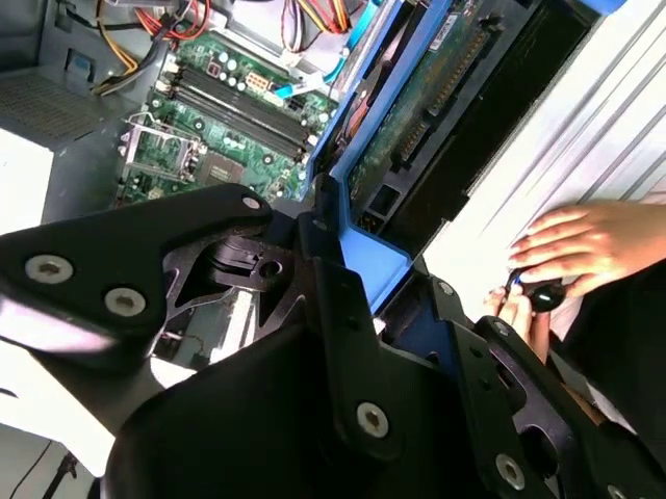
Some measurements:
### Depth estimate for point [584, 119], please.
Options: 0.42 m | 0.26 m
0.42 m

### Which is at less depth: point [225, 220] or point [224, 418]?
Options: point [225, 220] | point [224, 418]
point [224, 418]

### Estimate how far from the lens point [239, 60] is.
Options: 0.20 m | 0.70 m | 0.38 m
0.38 m

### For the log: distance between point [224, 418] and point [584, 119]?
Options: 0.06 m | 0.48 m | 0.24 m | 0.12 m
0.48 m

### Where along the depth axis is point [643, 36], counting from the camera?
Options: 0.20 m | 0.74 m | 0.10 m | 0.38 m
0.38 m

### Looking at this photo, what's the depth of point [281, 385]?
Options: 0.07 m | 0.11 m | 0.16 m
0.07 m

